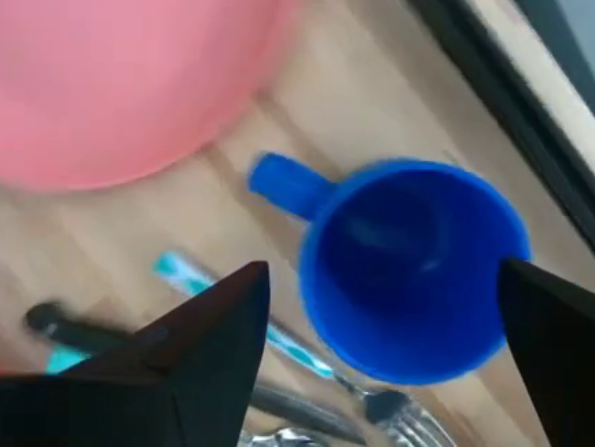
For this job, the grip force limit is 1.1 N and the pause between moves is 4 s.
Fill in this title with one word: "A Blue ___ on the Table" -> Cup
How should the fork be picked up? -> Grip it by its handle, away from the prongs.
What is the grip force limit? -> The grip force limit is 1.1 N.
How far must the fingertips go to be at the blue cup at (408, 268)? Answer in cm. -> 14.6
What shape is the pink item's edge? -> Round and curved
